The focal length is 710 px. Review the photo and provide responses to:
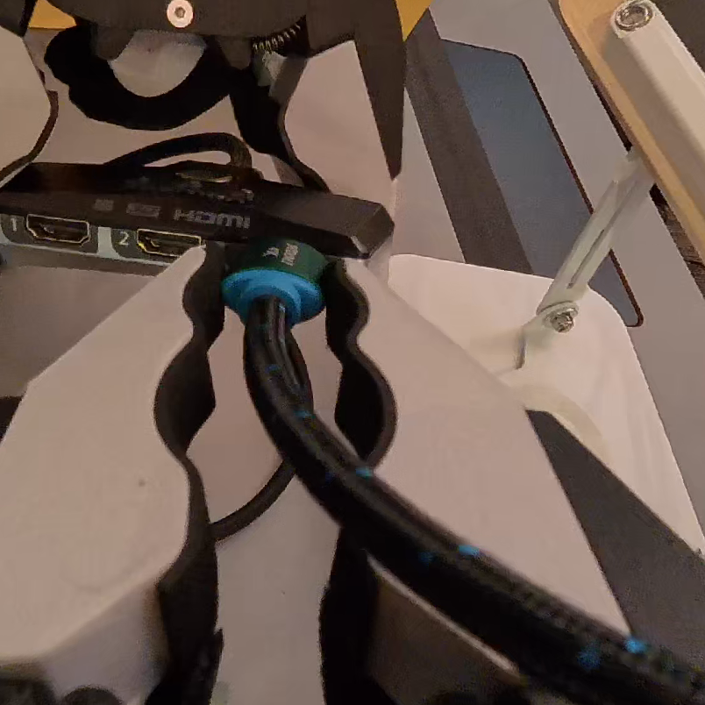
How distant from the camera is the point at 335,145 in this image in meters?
0.19

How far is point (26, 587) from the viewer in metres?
0.07

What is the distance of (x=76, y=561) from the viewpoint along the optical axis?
0.07 m

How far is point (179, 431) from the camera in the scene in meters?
0.10

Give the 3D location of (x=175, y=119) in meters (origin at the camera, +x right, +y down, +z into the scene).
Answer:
(-0.053, -0.068, 0.198)

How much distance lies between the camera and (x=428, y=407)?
9.6cm

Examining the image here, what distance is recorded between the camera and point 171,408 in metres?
0.10

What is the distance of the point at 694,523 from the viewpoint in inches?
15.42

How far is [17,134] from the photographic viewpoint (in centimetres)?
15.0

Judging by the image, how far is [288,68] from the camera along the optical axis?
0.18m
